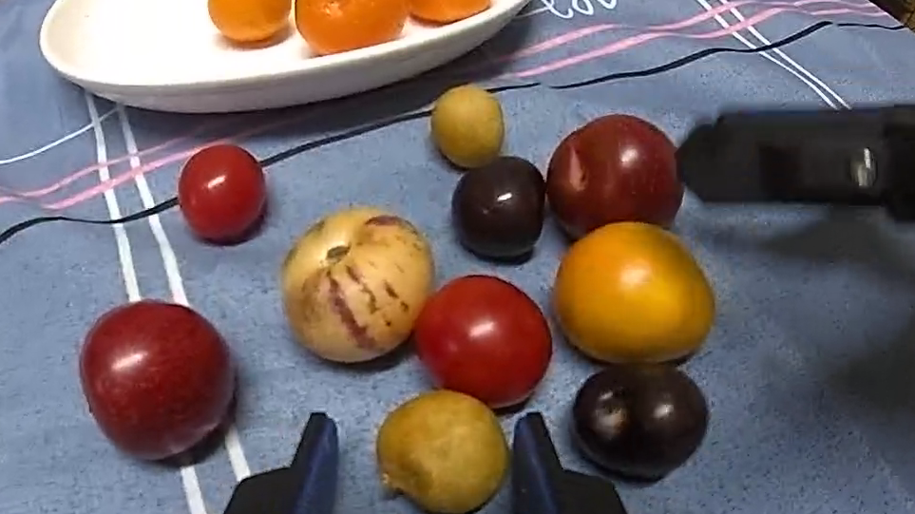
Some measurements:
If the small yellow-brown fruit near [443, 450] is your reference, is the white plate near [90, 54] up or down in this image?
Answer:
up
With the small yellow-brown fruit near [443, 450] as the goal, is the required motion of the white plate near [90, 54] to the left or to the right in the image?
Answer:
right
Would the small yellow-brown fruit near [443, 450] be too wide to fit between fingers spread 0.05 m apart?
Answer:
No
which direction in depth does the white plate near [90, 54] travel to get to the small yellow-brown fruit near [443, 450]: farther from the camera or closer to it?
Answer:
closer
